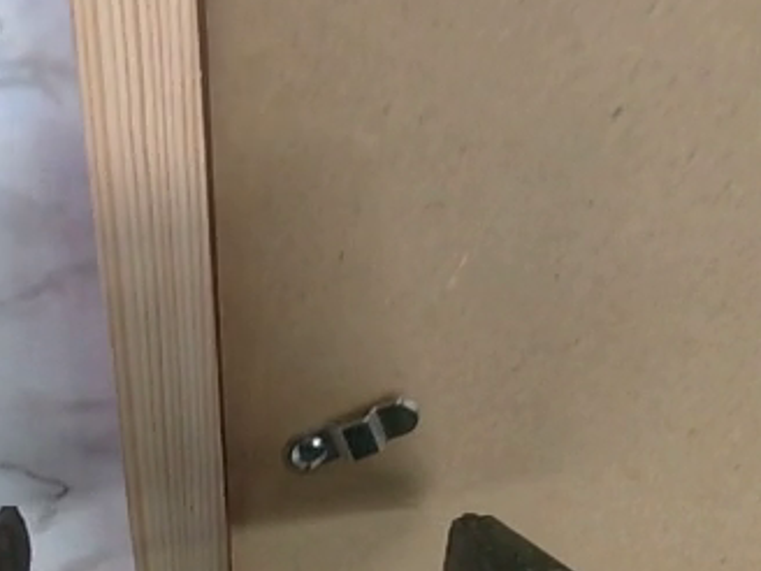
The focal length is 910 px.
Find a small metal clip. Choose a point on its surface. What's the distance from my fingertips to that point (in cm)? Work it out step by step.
Where the fingertips would meet: at (240, 539), depth ≈ 14.9 cm
Small metal clip: at (358, 437), depth ≈ 15.7 cm
Ahead = object depth - fingertip depth = 15.7 - 14.9 = 0.8 cm
Right of the fingertips ≈ 2.0 cm
Down from the fingertips ≈ -1.6 cm
Straight-line distance = √(ahead² + right² + down²) = √(0.8² + 2.0² + (-1.6)²) = 2.7 cm
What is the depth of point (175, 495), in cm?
14.2
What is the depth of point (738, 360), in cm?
16.4
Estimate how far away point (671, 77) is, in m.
0.138
